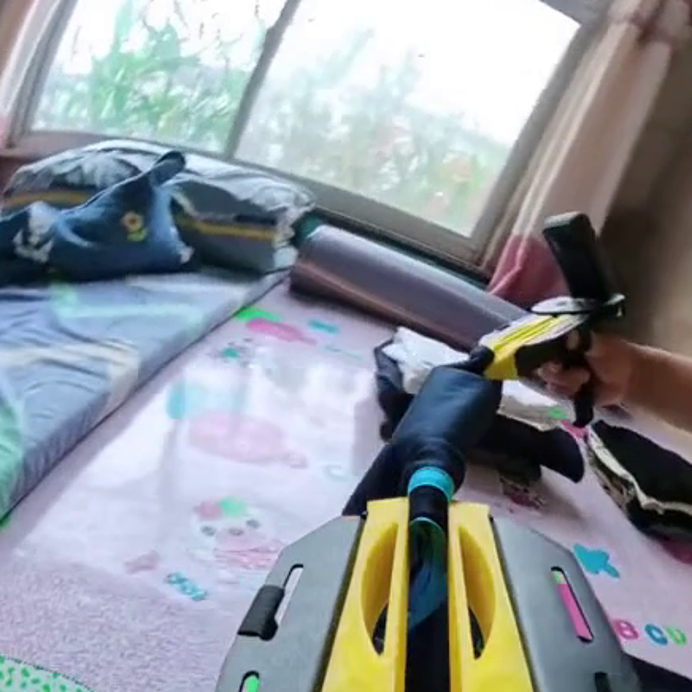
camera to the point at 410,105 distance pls Its depth is about 236.4 centimeters.
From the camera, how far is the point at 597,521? Around 84.1 centimeters.
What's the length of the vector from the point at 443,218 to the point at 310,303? Straight line: 117.1 centimeters.
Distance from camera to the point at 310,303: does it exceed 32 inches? Yes
